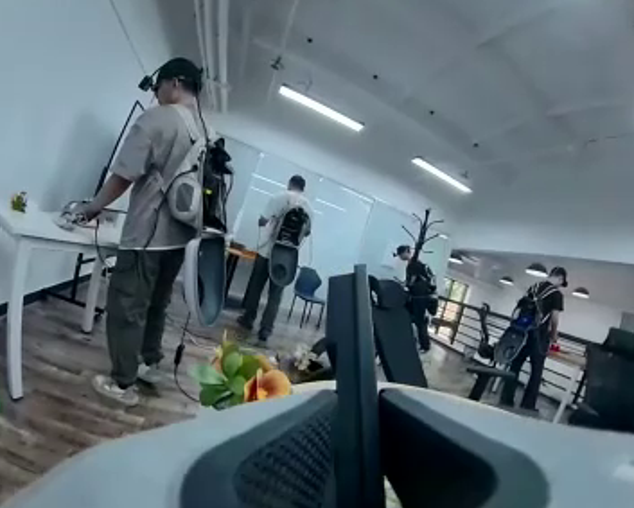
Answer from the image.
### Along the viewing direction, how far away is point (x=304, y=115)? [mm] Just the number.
4531

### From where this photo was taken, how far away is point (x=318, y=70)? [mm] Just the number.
3582

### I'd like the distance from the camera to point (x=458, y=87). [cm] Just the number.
308.4

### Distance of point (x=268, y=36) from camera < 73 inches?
no

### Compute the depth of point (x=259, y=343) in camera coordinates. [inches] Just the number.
107.4

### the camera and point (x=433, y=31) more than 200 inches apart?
no

